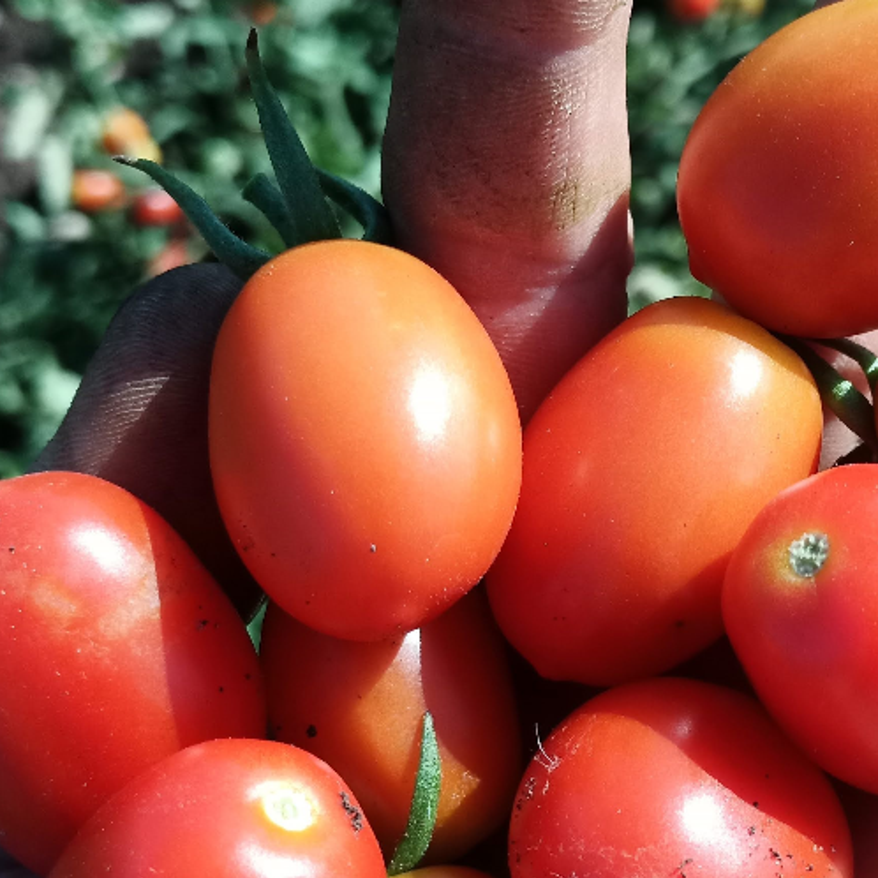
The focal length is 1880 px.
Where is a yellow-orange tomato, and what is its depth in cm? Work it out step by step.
Location: (362, 438)
Opposite edges: (330, 244), (390, 635)
Apparent size = √((390 - 330)² + (635 - 244)²) = 396 px
True size ≈ 3.2 cm
Depth = focal length · true size / apparent size = 1880 · 3.2 / 396 = 15.2 cm
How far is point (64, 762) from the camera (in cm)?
15.0
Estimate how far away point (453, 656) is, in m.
0.163
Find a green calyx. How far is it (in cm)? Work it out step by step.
Location: (279, 193)
Opposite edges: (120, 161), (388, 224)
Apparent size = √((388 - 120)² + (224 - 161)²) = 275 px
True size ≈ 2.4 cm
Depth = focal length · true size / apparent size = 1880 · 2.4 / 275 = 16.4 cm
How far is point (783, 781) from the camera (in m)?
0.154
